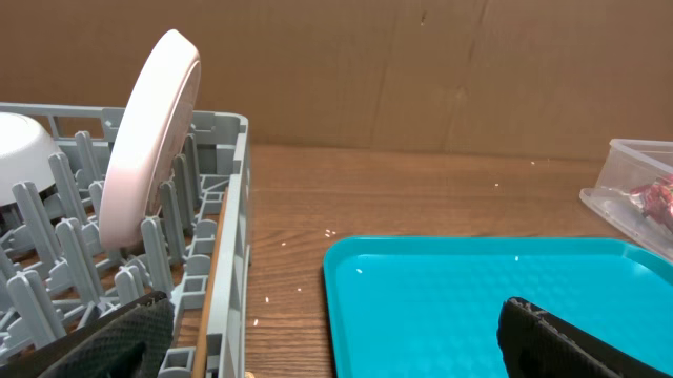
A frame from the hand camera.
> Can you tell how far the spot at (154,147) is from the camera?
Approx. 224 millimetres
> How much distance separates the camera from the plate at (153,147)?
Approx. 223 millimetres
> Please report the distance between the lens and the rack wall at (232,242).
Approx. 218 millimetres
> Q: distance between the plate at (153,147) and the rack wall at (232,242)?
Approx. 82 millimetres
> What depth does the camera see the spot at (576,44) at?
Approx. 585 millimetres
